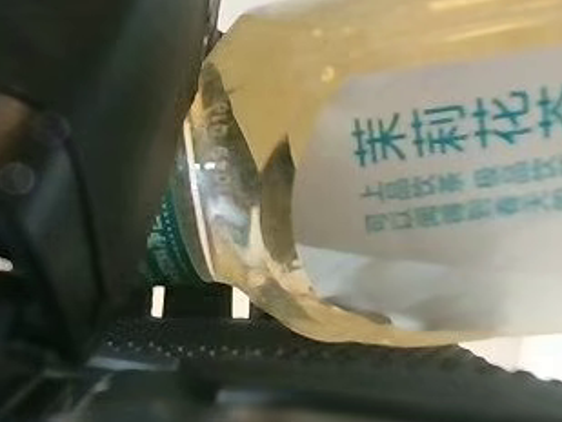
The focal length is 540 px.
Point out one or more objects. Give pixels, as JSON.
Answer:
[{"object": "bottle", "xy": [504, 186]}]

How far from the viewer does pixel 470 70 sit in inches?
3.07

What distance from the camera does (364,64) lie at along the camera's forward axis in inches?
3.04

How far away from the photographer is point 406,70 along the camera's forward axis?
0.078m

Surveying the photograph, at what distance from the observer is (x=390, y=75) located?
0.254 feet
